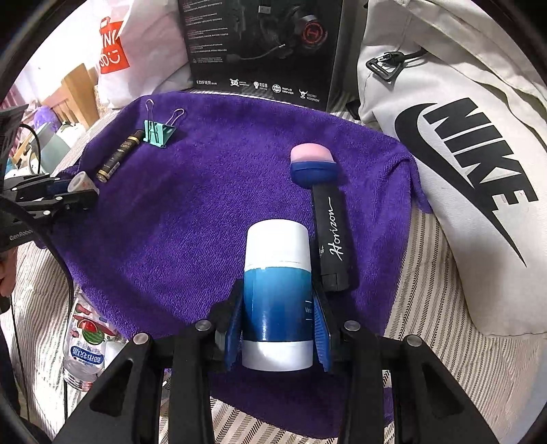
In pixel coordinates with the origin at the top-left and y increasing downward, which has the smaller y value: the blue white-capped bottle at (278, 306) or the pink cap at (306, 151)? the pink cap
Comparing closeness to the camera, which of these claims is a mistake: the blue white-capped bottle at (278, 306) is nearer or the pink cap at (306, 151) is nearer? the pink cap is nearer
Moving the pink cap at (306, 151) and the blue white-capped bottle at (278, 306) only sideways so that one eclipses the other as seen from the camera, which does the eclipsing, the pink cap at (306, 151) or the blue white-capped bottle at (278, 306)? the blue white-capped bottle
